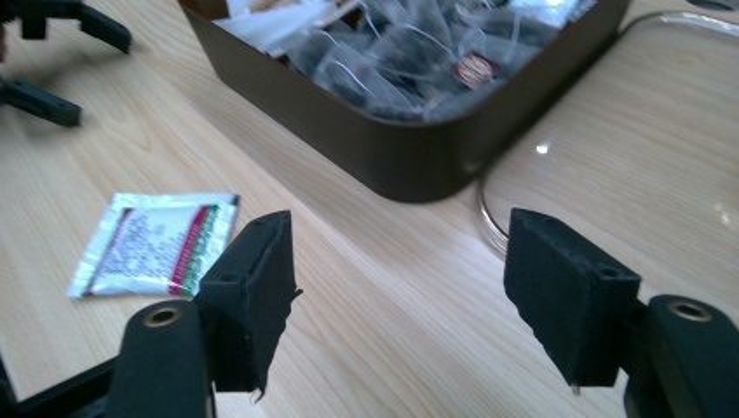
Q: I'm checking: the sachet seen at column 157, row 244 further than 10 cm from the camera? (Y/N)
Write 'none' for anything that's not in the picture.
A: Y
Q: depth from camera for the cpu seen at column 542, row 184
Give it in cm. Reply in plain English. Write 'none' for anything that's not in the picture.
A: none
Q: how far the spot at pixel column 431, row 201 from the spot at pixel column 277, row 58
Give it in cm. Reply in plain English.
A: From the spot at pixel column 431, row 201 to the spot at pixel column 277, row 58 it is 12.7 cm.
Q: What's the range from the camera to the box wall seen at column 393, row 148? Give it in cm. Reply in plain English. Write 'none' for anything that's not in the picture.
A: Seen from the camera, the box wall seen at column 393, row 148 lies at a depth of 18.4 cm.
Q: Estimate how far the spot at pixel column 502, row 117 lies from the spot at pixel column 577, row 122 in the physical scene. Give it in cm. Reply in plain English.
A: distance from the spot at pixel column 577, row 122 to the spot at pixel column 502, row 117 is roughly 7.5 cm
